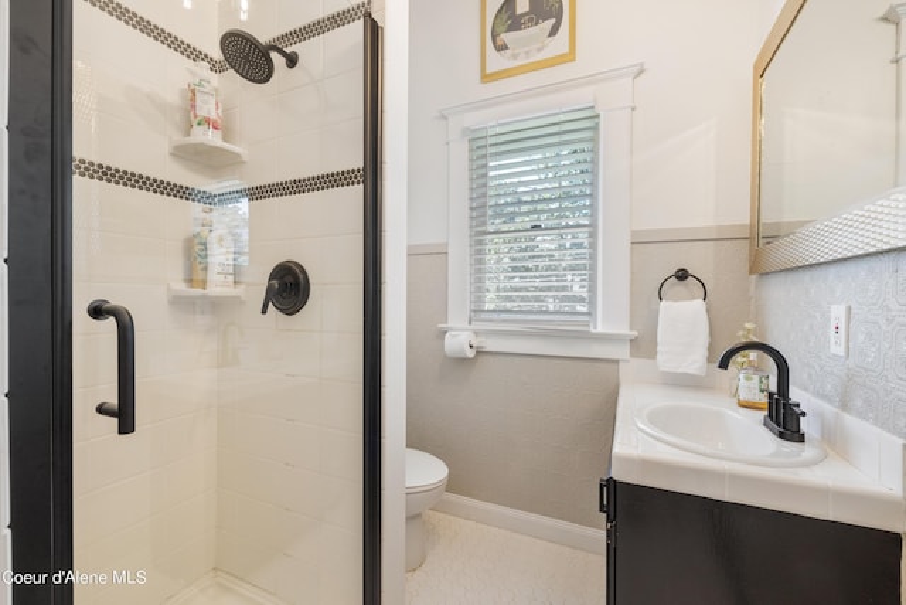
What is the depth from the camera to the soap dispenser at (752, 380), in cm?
131.4
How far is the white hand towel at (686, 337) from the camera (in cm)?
156.1
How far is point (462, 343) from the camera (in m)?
1.96
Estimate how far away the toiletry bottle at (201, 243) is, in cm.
129.8
